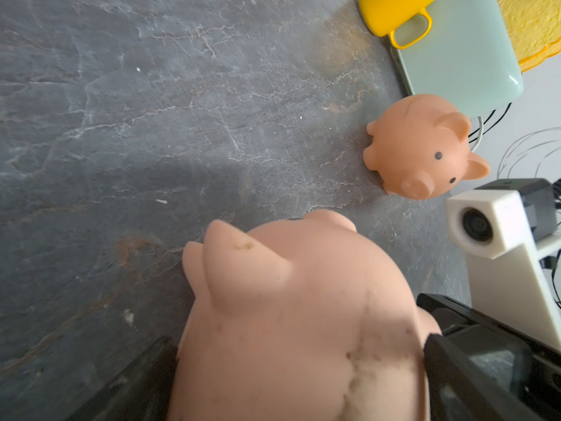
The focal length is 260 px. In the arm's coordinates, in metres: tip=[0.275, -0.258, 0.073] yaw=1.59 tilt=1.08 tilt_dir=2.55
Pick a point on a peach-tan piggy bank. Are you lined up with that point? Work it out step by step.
Peach-tan piggy bank: pixel (422, 157)
Spot straight below the gripper: (298, 339)
Offset right in the image ≈ 0.183 m
Offset up in the image ≈ 0.134 m
Image right, in the arm's axes = (cos(yaw), sin(yaw)) = (cos(1.59), sin(1.59)) = (-0.019, 1.000)
Image up, in the arm's axes = (-sin(yaw), cos(yaw)) = (-1.000, -0.019)
Move = offset right · image right + offset up · image up = 0.183 · (-0.019, 1.000) + 0.134 · (-1.000, -0.019) = (-0.137, 0.180) m
New position = tip + move = (0.275, -0.258) + (-0.137, 0.180) = (0.138, -0.078) m
Length of the move = √((-0.137)² + 0.180²) = 0.226 m
Lined up (within 0.02 m)? 0.226 ≥ 0.02, so no
